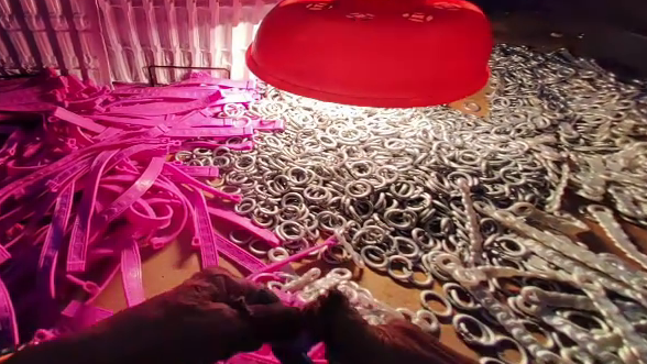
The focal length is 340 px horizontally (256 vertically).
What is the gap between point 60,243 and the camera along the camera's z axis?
1.087 feet

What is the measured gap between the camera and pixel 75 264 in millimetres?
321

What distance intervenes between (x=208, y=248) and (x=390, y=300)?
20.5cm

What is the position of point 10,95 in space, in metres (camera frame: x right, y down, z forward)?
(-0.507, -0.181, 0.420)

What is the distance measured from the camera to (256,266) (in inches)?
16.12

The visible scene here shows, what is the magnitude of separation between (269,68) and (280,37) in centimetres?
4.3

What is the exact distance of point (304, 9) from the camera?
13.29 inches

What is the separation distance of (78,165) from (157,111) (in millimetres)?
181

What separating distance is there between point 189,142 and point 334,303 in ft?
1.230

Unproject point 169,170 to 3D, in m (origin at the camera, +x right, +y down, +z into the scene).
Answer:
(-0.214, -0.017, 0.452)

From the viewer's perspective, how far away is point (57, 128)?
41.0cm

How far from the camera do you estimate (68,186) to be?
0.361m

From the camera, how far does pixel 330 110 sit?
543mm

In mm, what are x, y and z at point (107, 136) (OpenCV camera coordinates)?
(-302, -81, 419)

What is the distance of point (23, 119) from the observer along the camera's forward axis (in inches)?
17.19

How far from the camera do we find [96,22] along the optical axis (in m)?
0.401
